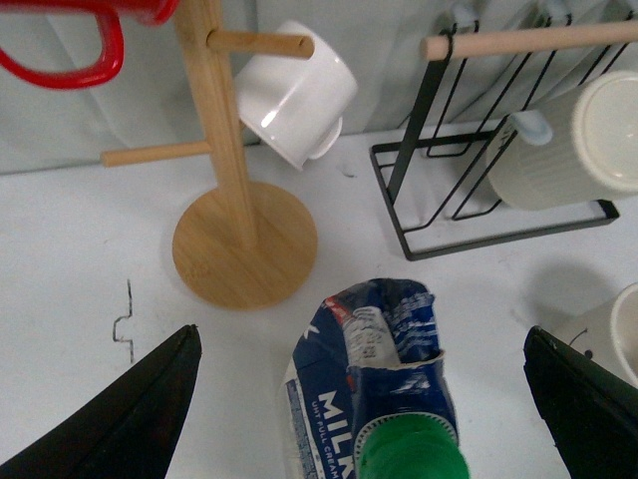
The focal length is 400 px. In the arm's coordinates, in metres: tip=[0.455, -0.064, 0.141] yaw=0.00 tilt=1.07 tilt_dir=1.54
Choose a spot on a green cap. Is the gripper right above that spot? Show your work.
Green cap: at (411, 446)
Where the gripper would land: (319, 403)
Offset right in the picture ≈ 0.017 m
Offset up in the picture ≈ -0.025 m
Picture right, in the arm's axes = (cos(yaw), sin(yaw)) = (cos(0.00), sin(0.00)) = (1.000, 0.000)
Picture up, in the arm's axes = (-sin(yaw), cos(yaw)) = (0.000, 1.000)
Move = offset right × picture right + offset up × picture up = 0.017 × (1.000, 0.000) + (-0.025) × (0.000, 1.000) = (0.017, -0.025) m
New position = tip + move = (0.455, -0.064) + (0.017, -0.025) = (0.472, -0.089) m
Length of the move = √(0.017² + (-0.025)²) = 0.030 m
Lined up (within 0.02 m)? 0.030 ≥ 0.02, so no
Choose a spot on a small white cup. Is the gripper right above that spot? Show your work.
Small white cup: at (293, 100)
Where the gripper would land: (319, 403)
Offset right in the picture ≈ -0.021 m
Offset up in the picture ≈ 0.160 m
Picture right, in the arm's axes = (cos(yaw), sin(yaw)) = (cos(0.00), sin(0.00)) = (1.000, 0.000)
Picture up, in the arm's axes = (-sin(yaw), cos(yaw)) = (0.000, 1.000)
Move = offset right × picture right + offset up × picture up = -0.021 × (1.000, 0.000) + 0.160 × (0.000, 1.000) = (-0.021, 0.160) m
New position = tip + move = (0.455, -0.064) + (-0.021, 0.160) = (0.434, 0.096) m
Length of the move = √((-0.021)² + 0.160²) = 0.161 m
Lined up (within 0.02 m)? 0.161 ≥ 0.02, so no
